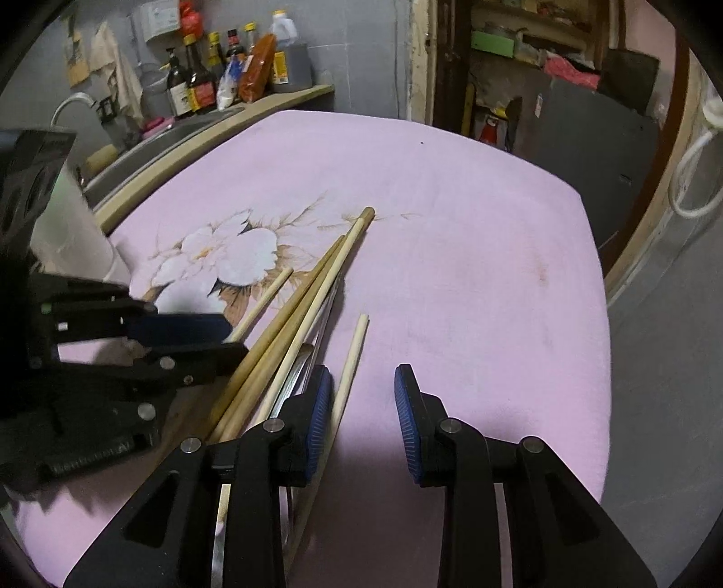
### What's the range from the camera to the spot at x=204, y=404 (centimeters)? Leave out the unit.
11.9

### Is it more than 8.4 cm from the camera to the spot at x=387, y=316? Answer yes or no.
yes

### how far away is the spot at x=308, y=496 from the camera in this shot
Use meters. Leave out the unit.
0.093

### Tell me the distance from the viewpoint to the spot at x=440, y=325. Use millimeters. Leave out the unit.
140

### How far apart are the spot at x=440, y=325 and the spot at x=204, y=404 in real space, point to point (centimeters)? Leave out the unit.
12.9

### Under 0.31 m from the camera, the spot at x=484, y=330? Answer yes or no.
yes

